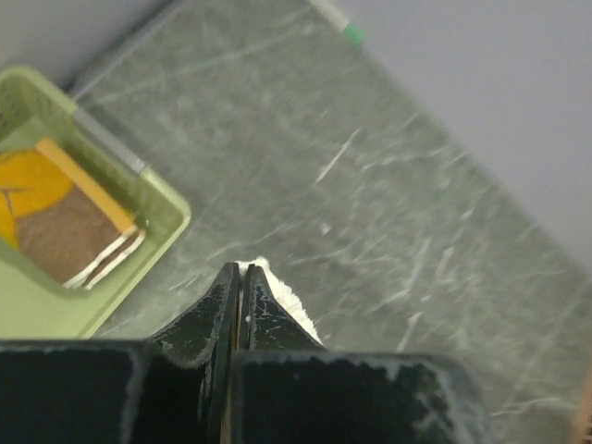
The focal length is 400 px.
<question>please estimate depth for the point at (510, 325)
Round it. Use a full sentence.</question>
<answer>In camera coordinates, the point at (510, 325) has a depth of 25 in.</answer>
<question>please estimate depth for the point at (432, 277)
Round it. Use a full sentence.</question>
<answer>In camera coordinates, the point at (432, 277) has a depth of 23 in.</answer>
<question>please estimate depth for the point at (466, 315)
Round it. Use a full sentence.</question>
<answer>In camera coordinates, the point at (466, 315) has a depth of 24 in.</answer>
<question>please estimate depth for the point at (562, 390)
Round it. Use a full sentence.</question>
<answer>In camera coordinates, the point at (562, 390) has a depth of 26 in.</answer>
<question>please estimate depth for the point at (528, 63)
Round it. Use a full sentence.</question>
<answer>In camera coordinates, the point at (528, 63) has a depth of 20 in.</answer>
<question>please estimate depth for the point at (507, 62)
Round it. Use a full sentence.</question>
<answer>In camera coordinates, the point at (507, 62) has a depth of 21 in.</answer>
